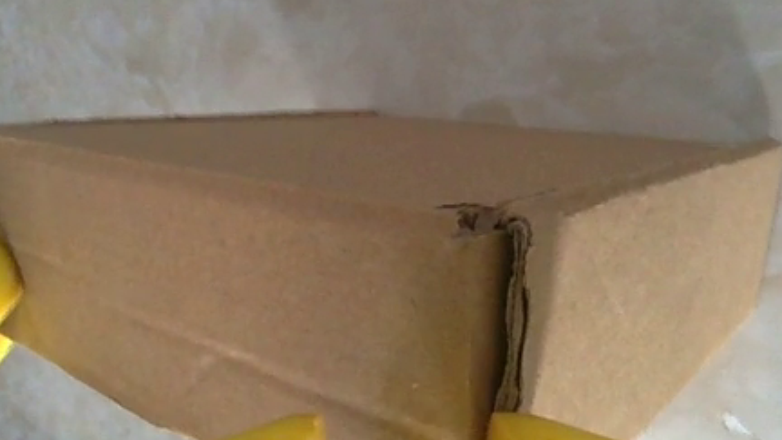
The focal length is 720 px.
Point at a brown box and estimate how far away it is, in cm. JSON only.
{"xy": [399, 277], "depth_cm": 9.1}
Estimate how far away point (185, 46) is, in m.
0.371
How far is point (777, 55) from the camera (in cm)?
20.2
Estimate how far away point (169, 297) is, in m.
0.127
